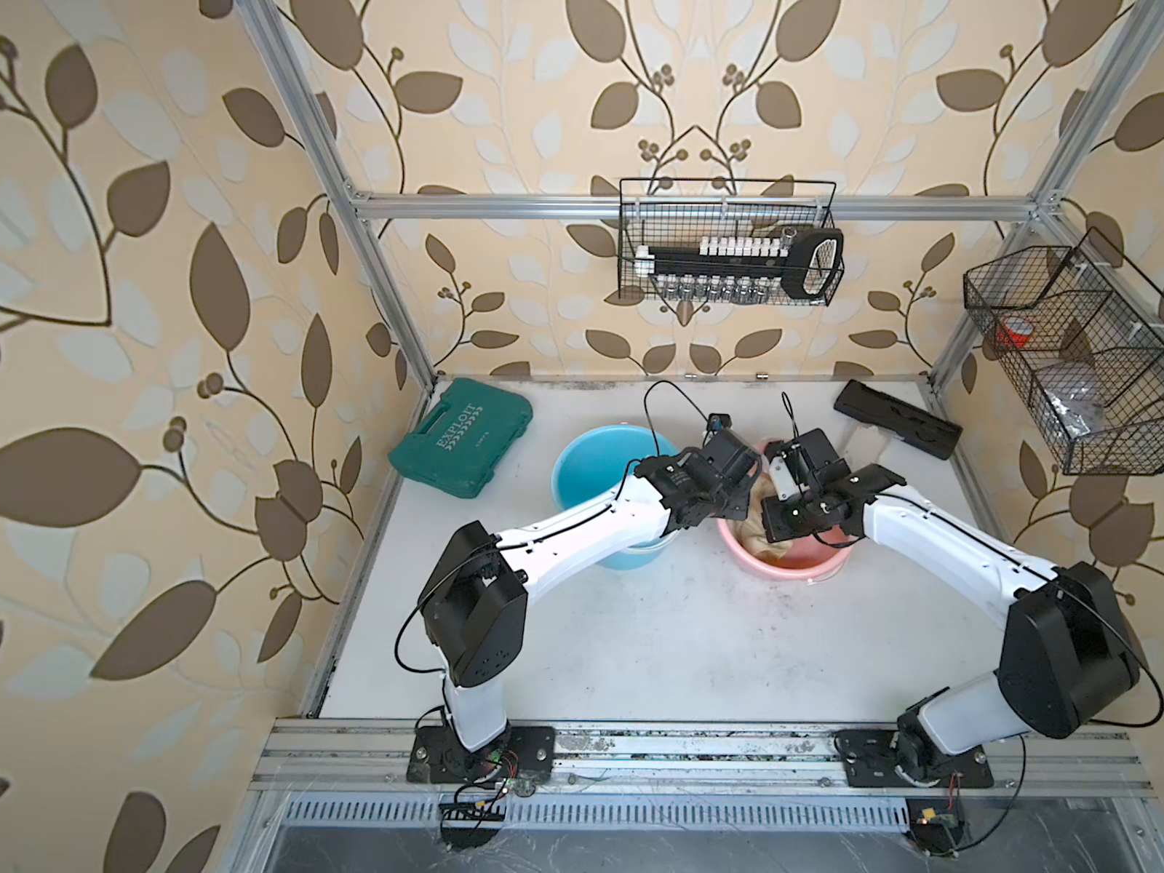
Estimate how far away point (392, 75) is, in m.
0.80
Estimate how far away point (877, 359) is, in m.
1.23
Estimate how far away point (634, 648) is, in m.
0.86
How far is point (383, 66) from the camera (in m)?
0.79
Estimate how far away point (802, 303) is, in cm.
90.8
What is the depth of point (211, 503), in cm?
66.4
